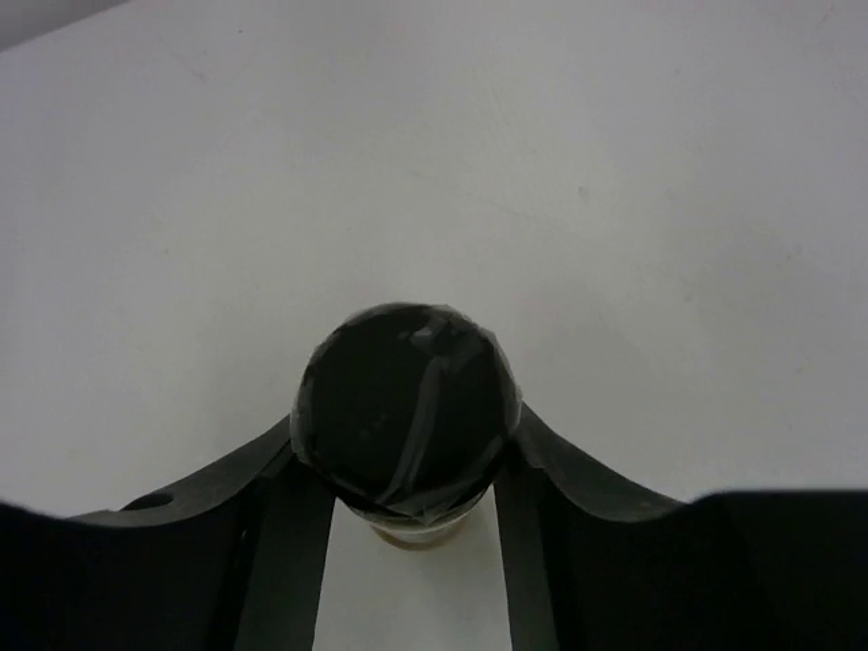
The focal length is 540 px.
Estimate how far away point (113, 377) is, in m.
0.233
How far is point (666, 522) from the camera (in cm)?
4.1
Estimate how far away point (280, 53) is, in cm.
29.1
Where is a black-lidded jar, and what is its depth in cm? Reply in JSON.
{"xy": [407, 414], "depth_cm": 9.7}
